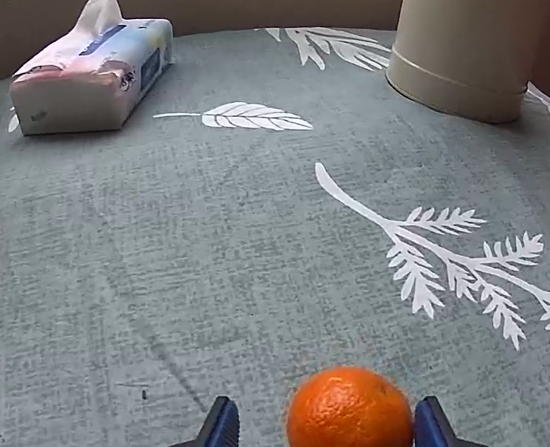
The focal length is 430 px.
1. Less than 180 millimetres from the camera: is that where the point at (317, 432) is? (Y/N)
Y
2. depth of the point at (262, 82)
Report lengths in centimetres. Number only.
33.6
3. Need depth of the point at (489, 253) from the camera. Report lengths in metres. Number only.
0.196
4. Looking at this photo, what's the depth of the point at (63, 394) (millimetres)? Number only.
140
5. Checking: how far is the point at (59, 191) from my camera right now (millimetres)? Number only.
229
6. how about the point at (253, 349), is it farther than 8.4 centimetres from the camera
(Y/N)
Y
